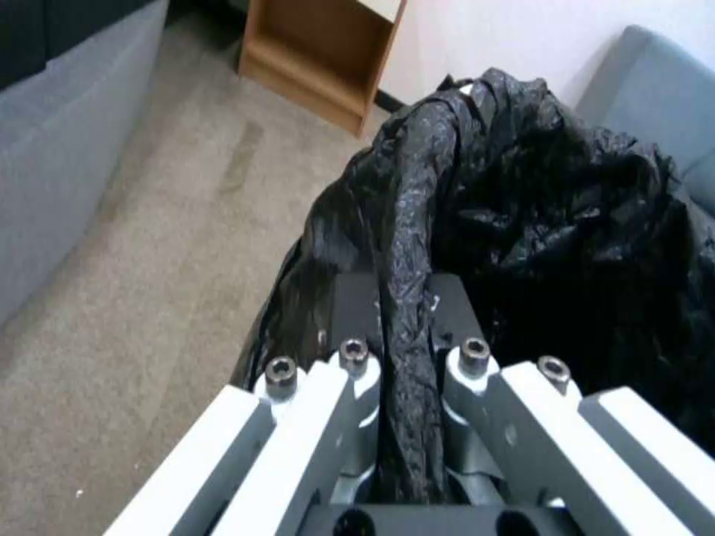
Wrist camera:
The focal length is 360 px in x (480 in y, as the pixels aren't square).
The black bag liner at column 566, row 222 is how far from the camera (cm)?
19.7 cm.

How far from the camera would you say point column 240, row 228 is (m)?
0.672 m.

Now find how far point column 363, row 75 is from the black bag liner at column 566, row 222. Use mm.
1229 mm.

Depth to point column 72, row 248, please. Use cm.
49.7 cm.

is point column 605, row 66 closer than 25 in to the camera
No.

